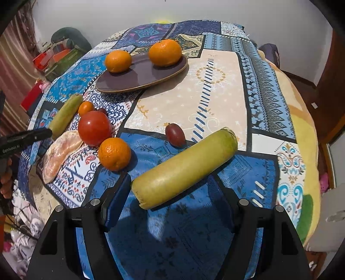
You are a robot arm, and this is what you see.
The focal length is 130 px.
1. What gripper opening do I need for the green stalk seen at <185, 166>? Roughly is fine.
I'd estimate 3 cm.
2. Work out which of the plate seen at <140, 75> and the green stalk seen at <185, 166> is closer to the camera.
The green stalk.
